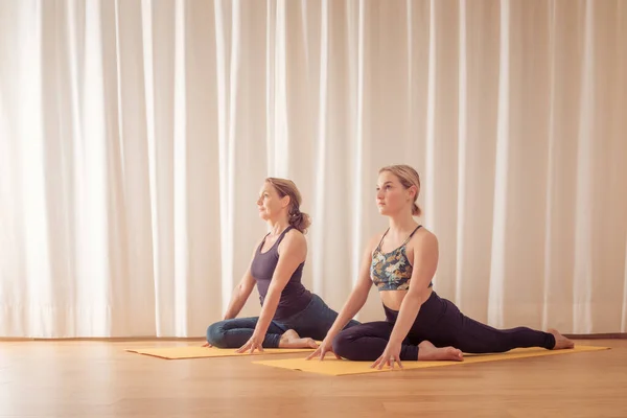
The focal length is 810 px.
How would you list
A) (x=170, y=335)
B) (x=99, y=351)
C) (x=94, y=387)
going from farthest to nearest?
1. (x=170, y=335)
2. (x=99, y=351)
3. (x=94, y=387)

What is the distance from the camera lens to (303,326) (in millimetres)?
3637

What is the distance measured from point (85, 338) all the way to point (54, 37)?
5.22ft

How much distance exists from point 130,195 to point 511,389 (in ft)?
8.61

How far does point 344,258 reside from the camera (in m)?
4.25

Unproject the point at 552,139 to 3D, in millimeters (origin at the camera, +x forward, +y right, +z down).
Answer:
(4301, 1266, -368)

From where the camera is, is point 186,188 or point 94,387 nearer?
point 94,387

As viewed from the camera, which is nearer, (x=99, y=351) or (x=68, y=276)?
(x=99, y=351)

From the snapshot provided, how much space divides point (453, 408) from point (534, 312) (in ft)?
8.35

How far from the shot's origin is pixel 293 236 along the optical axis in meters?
3.54

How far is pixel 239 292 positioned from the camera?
378 centimetres

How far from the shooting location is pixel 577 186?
4320 millimetres

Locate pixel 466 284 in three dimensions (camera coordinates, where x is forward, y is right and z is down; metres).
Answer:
(4.28, 0.81, 0.40)

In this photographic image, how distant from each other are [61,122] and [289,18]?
52.4 inches

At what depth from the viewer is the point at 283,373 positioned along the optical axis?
258cm

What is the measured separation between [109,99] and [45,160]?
464 mm

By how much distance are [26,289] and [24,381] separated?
1.88m

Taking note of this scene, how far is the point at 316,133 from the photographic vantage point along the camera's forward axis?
14.1 ft

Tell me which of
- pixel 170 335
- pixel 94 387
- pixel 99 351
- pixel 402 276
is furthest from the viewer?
pixel 170 335

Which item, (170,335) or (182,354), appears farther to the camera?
(170,335)

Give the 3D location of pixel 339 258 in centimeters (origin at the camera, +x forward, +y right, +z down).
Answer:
(425, 13, 26)

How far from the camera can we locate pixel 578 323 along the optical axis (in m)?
4.23

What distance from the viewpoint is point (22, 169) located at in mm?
4301
